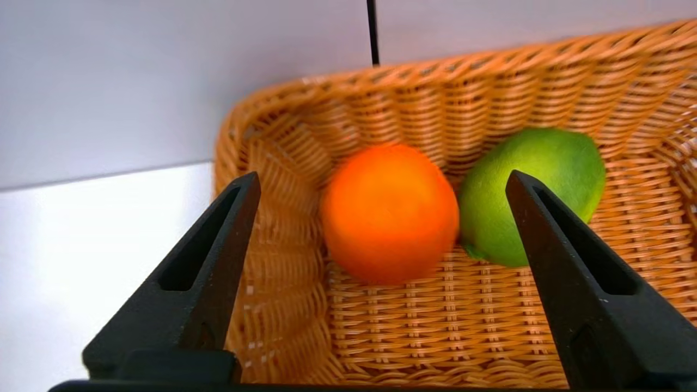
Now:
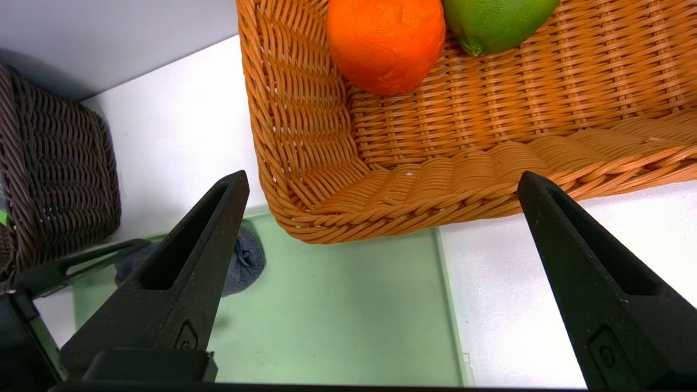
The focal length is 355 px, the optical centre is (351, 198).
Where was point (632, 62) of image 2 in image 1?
hidden
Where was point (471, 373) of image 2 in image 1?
out of view
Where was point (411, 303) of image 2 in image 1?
out of view
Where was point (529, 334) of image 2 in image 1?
out of view
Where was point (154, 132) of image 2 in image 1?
[55, 261]
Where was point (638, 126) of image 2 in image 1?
hidden
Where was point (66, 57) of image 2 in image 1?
out of view
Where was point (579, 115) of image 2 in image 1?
hidden
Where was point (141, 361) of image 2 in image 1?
on the gripper
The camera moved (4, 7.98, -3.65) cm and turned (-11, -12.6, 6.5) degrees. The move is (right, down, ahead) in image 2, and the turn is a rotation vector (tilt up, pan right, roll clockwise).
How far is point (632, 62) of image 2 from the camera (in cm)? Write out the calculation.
Match in image 1: hidden, so can't triangulate
Depth ≈ 20.7 cm
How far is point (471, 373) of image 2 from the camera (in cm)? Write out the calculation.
Match in image 1: out of view, so can't triangulate
Depth ≈ 24.4 cm
